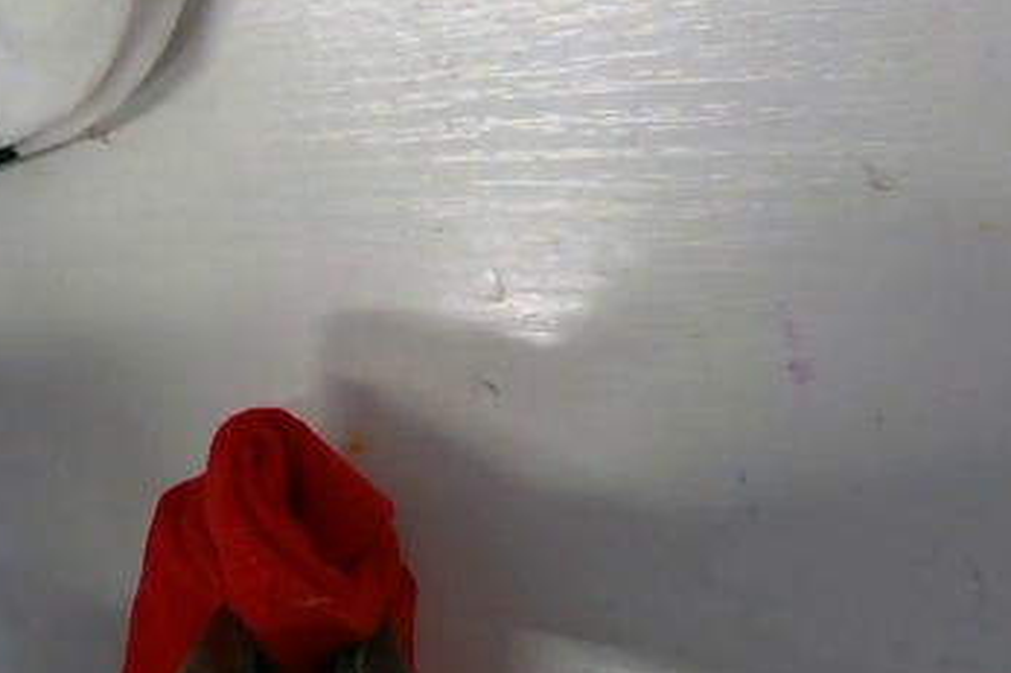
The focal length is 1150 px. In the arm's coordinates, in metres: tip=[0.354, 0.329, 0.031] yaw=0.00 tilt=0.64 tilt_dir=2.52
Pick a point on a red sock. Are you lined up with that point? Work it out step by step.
Red sock: pixel (278, 537)
Spot straight below the gripper: (382, 569)
Offset right in the picture ≈ 0.004 m
Offset up in the picture ≈ 0.022 m
Picture right, in the arm's axes = (cos(yaw), sin(yaw)) = (cos(0.00), sin(0.00)) = (1.000, 0.000)
Picture up, in the arm's axes = (-sin(yaw), cos(yaw)) = (0.000, 1.000)
Move = offset right * picture right + offset up * picture up = 0.004 * (1.000, 0.000) + 0.022 * (0.000, 1.000) = (0.004, 0.022) m
Goal = tip + move = (0.354, 0.329) + (0.004, 0.022) = (0.358, 0.351) m
Distance to move = sqrt(0.004^2 + 0.022^2) = 0.022 m
Lined up (within 0.02 m)? 0.022 >= 0.02, so no
